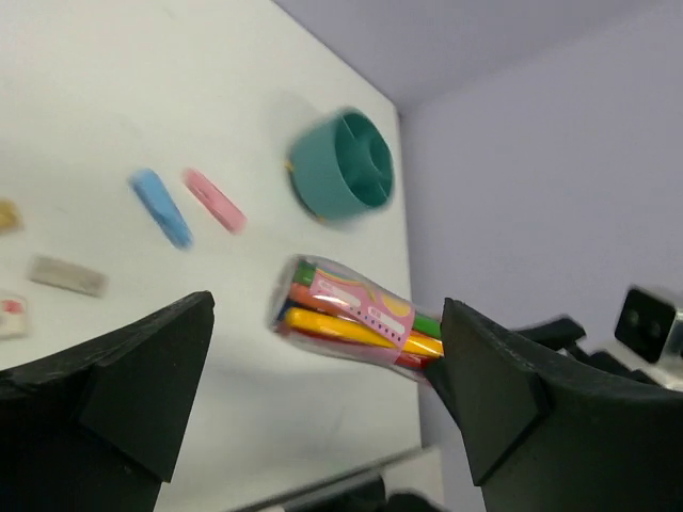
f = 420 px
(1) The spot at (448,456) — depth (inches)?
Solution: Approximately 29.7 in.
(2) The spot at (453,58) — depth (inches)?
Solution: Approximately 31.2 in.
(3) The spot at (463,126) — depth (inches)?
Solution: Approximately 33.3 in.
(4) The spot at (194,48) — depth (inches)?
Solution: Approximately 19.6 in.
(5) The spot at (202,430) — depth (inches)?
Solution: Approximately 16.3 in.
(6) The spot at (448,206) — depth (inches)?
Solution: Approximately 32.9 in.
